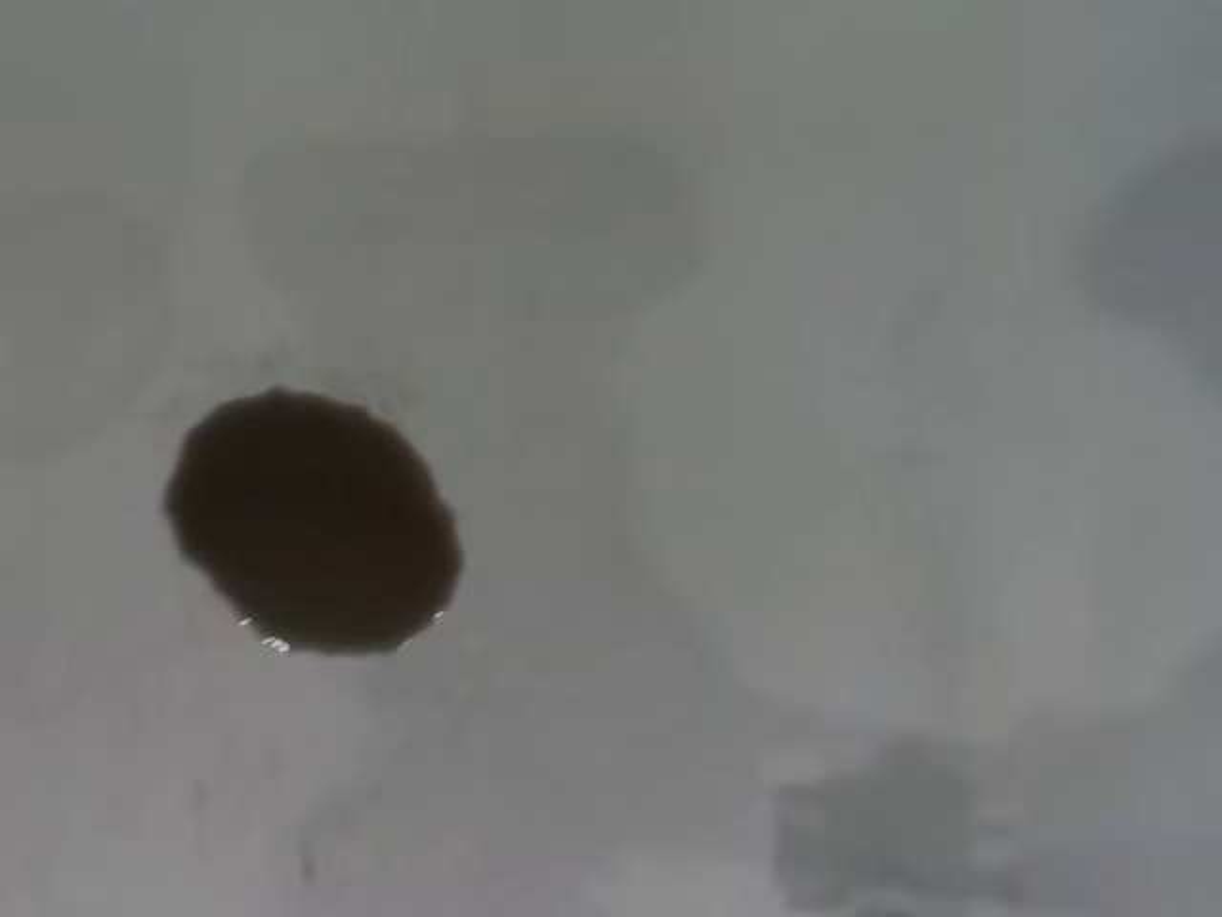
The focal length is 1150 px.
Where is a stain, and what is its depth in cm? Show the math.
Pixel: (312, 514)
Endpoints: (217, 409), (414, 633)
Apparent span = √((414 − 217)² + (633 − 409)²) = 298 px
True span ≈ 7.9 cm
Depth = focal length × true span ÷ apparent span = 1150 × 7.9 ÷ 298 = 30.5 cm
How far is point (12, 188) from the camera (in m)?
0.319
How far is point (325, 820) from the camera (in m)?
0.283
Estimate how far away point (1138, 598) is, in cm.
25.8
